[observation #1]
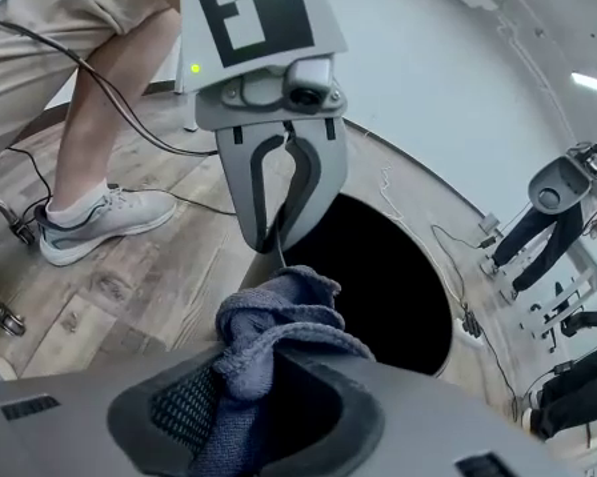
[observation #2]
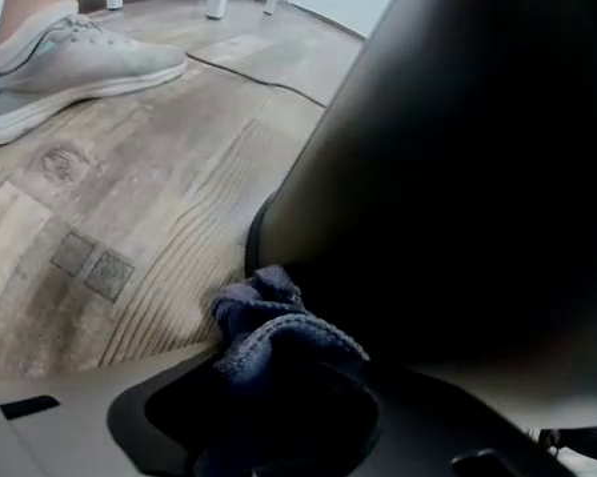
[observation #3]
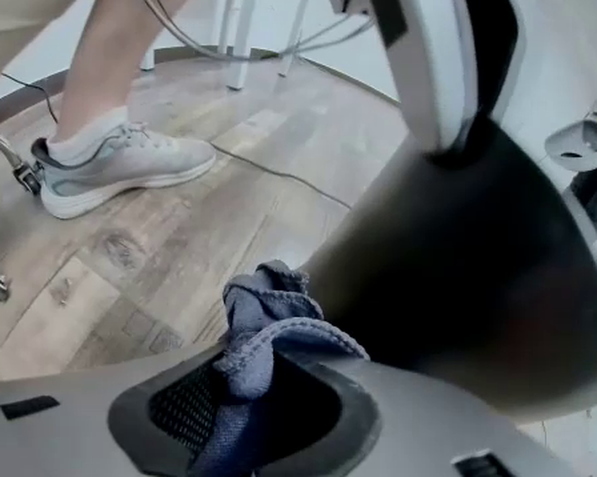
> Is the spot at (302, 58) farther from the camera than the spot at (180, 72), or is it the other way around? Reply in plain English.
Of the spot at (302, 58) and the spot at (180, 72), the camera is farther from the spot at (302, 58).
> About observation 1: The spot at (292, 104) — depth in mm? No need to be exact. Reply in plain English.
The depth of the spot at (292, 104) is 116 millimetres.
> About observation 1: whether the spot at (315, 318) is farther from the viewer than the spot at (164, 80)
No
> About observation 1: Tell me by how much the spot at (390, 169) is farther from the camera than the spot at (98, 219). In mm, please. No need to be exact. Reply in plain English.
The additional distance from the camera to the spot at (390, 169), beyond the spot at (98, 219), is 1596 millimetres.
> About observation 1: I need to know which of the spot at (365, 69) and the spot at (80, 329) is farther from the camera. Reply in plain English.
In terms of distance to the camera, between the spot at (365, 69) and the spot at (80, 329) the larger belongs to the spot at (365, 69).
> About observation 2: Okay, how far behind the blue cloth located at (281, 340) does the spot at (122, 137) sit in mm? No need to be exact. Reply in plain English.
The range offset of the spot at (122, 137) beyond the blue cloth located at (281, 340) is 61 millimetres.
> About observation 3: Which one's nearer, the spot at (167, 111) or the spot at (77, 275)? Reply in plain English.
The nearer to the camera, of the spot at (167, 111) and the spot at (77, 275), is the spot at (77, 275).
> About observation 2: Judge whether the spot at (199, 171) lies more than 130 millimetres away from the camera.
Yes
